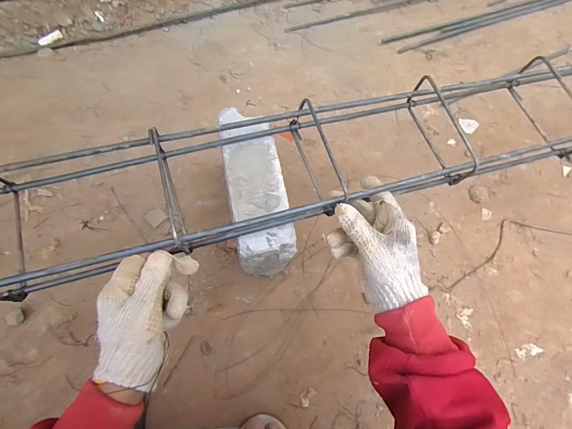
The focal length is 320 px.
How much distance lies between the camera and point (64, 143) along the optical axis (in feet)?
2.04

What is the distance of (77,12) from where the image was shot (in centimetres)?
71.4

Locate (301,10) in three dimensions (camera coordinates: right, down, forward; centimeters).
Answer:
(4.2, -54.4, 82.1)

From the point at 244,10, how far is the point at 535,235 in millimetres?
848

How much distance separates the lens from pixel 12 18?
67.4 centimetres

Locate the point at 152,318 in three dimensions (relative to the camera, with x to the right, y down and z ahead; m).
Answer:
(-0.125, 0.096, 0.303)

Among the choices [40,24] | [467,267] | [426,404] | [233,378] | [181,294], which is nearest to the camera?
[426,404]

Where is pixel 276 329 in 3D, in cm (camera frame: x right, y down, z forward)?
(-1.7, 19.2, 55.9)

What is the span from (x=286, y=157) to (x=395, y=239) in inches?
14.97

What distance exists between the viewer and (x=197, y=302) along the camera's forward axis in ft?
1.91

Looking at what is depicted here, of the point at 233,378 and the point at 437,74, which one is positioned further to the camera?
the point at 437,74

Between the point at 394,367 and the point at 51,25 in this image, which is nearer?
the point at 394,367

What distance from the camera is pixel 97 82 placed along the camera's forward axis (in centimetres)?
65.8

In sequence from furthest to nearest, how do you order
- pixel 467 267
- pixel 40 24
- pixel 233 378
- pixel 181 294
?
pixel 40 24 → pixel 467 267 → pixel 233 378 → pixel 181 294

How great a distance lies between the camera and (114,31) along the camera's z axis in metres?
0.72

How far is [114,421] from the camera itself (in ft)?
0.92

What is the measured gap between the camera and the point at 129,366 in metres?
0.29

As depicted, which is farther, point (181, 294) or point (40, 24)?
point (40, 24)

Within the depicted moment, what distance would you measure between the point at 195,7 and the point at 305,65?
32.7 cm

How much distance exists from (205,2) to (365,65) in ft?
1.45

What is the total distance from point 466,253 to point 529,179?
247 millimetres

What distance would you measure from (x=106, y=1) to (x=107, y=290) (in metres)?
0.77

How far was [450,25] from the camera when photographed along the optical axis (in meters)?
0.90
